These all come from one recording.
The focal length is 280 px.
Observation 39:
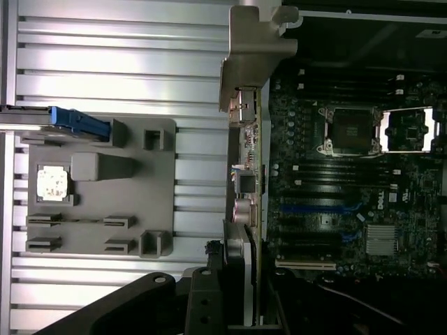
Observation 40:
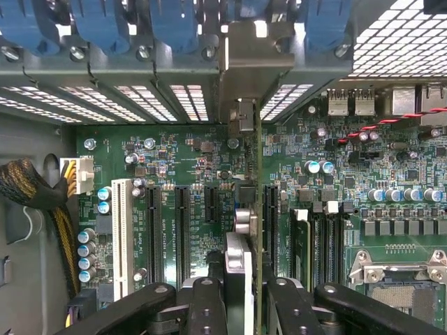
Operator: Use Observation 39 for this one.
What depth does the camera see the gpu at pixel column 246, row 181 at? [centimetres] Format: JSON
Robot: {"answer_cm": 14.0}
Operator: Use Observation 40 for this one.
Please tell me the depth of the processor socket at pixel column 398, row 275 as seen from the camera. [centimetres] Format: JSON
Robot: {"answer_cm": 19.5}
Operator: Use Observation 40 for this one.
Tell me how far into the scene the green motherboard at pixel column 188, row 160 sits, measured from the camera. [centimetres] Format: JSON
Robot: {"answer_cm": 19.4}
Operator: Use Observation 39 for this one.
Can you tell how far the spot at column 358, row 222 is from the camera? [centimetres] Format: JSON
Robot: {"answer_cm": 40.6}
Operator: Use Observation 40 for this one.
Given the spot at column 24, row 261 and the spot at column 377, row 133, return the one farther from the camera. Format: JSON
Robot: {"answer": "spot at column 377, row 133"}
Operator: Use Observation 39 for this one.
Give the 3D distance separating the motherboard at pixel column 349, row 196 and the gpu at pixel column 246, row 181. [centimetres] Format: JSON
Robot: {"answer_cm": 31.9}
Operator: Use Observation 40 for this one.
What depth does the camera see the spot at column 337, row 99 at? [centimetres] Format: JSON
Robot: {"answer_cm": 17.9}
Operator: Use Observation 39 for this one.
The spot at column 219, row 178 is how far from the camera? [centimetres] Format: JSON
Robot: {"answer_cm": 41.9}
